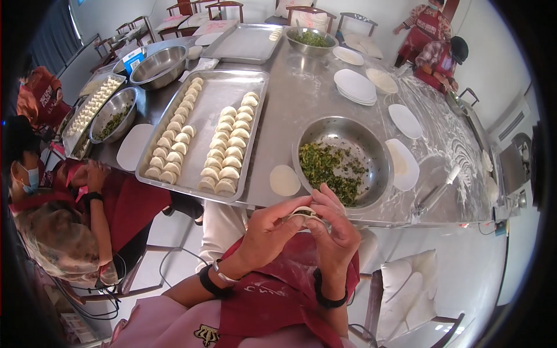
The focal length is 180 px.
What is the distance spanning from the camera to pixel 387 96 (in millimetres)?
699

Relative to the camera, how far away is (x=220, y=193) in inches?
17.59

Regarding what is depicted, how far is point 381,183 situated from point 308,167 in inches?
8.47

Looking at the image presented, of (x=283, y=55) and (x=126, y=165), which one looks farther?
(x=283, y=55)

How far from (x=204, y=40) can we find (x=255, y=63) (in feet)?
1.327

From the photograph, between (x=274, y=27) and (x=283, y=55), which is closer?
(x=283, y=55)

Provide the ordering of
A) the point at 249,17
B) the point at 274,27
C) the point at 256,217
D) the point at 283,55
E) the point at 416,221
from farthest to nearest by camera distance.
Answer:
the point at 249,17, the point at 274,27, the point at 283,55, the point at 416,221, the point at 256,217

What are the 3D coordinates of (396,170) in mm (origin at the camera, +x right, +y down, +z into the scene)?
(417, 12, 500)

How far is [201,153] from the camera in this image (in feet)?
1.643

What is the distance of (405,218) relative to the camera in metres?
0.442

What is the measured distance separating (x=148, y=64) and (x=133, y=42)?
728 millimetres

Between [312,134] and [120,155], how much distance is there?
67.0 centimetres

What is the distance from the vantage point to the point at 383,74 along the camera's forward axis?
698 mm

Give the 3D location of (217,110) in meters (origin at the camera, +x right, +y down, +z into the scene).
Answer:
(-0.196, -0.196, 0.573)

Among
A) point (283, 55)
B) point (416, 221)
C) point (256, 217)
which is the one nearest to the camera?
point (256, 217)

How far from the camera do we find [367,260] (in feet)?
1.625

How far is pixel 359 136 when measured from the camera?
0.499 metres

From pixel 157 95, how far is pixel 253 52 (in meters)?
0.522

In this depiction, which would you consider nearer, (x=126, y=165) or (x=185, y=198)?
(x=126, y=165)

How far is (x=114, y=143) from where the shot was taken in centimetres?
48.9

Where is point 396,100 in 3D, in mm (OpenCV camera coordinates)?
(615, -331, 690)

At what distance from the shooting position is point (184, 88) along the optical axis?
601 mm

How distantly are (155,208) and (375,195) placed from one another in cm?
76.7
